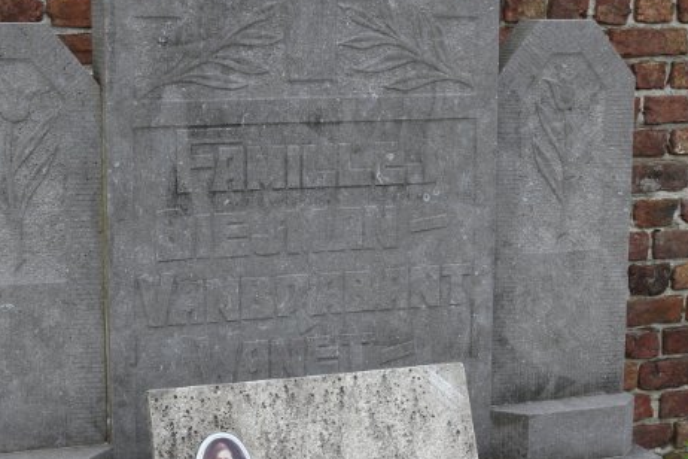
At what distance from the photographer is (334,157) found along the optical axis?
2.62m

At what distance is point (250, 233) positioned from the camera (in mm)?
2567

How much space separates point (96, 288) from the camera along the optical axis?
8.09 feet

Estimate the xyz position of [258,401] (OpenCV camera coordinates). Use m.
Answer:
(-0.15, 0.31, 2.21)

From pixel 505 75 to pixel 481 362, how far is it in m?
0.65

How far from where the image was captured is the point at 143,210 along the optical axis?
97.2 inches

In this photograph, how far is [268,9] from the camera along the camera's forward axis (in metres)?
2.51

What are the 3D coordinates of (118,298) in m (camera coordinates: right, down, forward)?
(-0.46, 0.14, 2.47)

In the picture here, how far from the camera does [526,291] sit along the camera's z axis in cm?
286

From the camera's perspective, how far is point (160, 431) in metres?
2.14

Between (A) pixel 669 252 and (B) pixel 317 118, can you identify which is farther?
(A) pixel 669 252

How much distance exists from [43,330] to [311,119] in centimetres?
71

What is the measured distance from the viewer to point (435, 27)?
8.77ft

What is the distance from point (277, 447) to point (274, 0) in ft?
3.01

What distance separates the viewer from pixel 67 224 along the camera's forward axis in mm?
2428

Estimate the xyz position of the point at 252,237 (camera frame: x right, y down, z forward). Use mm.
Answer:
(-193, 17, 2569)

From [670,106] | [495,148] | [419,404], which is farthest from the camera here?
[670,106]

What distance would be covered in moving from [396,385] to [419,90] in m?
0.71

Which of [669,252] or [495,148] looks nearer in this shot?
[495,148]

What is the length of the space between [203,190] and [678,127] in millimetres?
1704

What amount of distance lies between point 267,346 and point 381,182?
43 centimetres

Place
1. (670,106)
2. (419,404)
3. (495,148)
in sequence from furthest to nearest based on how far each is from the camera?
(670,106) → (495,148) → (419,404)

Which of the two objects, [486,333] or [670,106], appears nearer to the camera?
[486,333]
